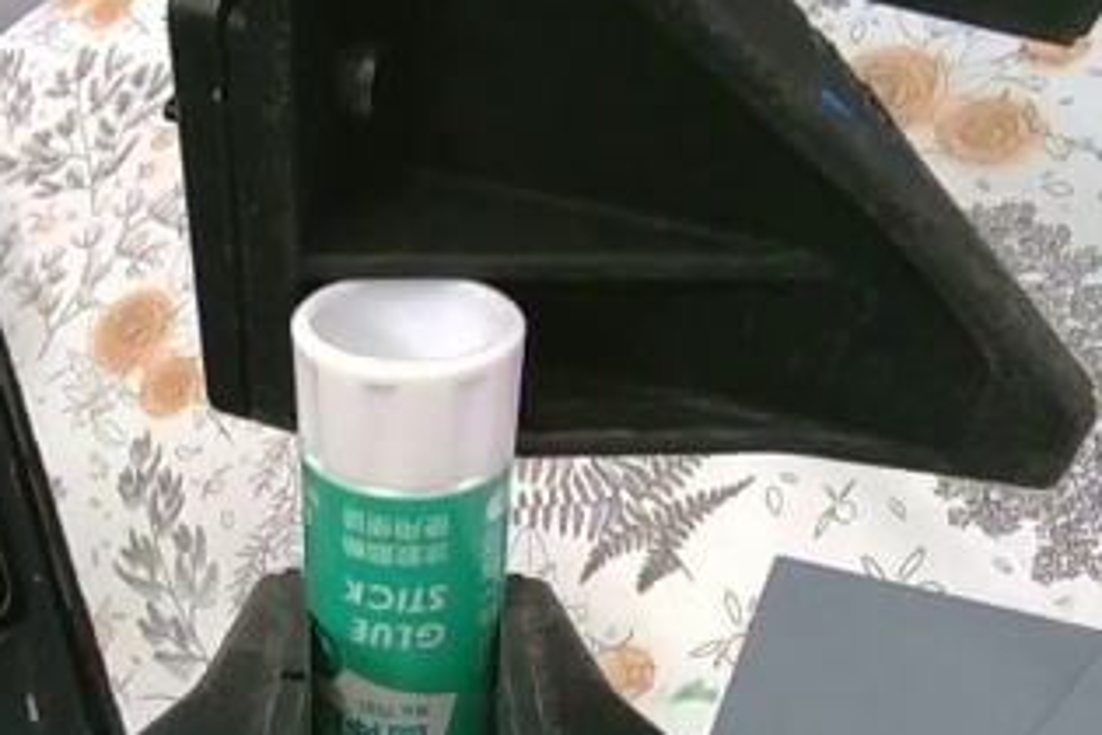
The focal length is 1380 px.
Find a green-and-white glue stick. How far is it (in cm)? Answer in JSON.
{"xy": [411, 362], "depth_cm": 11.2}
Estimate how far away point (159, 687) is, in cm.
46.8
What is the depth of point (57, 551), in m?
0.520
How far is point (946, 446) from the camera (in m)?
0.137
